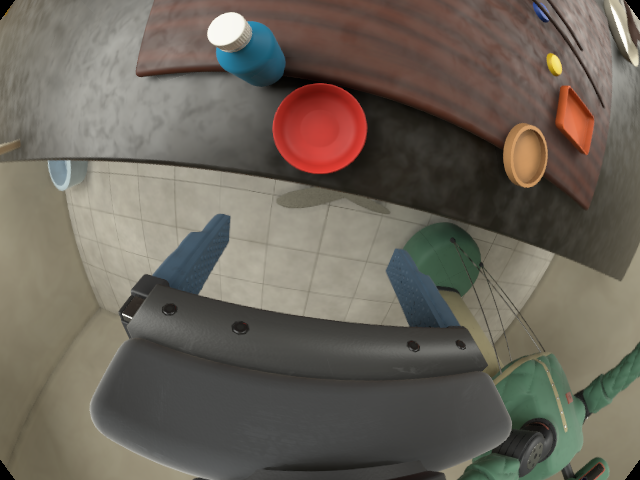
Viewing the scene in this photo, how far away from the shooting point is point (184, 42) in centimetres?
18.8

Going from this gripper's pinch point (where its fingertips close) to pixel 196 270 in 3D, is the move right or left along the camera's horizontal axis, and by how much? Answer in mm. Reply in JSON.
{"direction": "left", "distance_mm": 50}

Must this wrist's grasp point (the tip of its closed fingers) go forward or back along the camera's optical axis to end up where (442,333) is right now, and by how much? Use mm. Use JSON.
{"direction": "back", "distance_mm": 84}

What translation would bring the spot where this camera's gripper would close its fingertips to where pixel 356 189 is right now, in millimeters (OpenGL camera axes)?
(55, 73, -163)

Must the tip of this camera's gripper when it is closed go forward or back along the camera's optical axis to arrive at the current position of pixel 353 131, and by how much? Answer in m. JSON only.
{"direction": "forward", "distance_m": 0.115}

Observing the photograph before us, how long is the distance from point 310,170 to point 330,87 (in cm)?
10.4

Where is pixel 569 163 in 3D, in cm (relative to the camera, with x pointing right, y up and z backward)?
(48.8, 14.9, -25.0)

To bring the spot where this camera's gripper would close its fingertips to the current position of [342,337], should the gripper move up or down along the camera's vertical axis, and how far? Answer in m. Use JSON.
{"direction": "down", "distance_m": 0.024}

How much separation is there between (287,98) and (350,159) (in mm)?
104

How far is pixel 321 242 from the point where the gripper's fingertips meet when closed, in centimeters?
117.6

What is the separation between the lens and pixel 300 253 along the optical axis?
1361 millimetres

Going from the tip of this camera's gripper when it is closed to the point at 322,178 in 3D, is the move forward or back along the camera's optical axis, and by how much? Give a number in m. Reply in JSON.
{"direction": "forward", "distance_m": 0.156}

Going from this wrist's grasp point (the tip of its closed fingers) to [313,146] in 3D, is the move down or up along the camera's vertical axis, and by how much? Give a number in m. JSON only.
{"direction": "up", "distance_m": 0.122}

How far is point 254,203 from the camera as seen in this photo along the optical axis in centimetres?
121.6

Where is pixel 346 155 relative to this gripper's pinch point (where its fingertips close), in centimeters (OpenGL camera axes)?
(3.7, 10.8, -12.4)

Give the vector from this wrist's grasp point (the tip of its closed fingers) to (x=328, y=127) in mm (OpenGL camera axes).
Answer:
(15, 145, -118)

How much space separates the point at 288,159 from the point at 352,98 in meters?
0.105

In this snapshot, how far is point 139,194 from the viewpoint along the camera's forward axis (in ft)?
3.805

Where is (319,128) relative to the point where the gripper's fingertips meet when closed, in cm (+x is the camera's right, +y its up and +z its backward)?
(0.4, 14.3, -11.9)

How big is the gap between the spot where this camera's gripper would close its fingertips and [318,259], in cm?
123.4
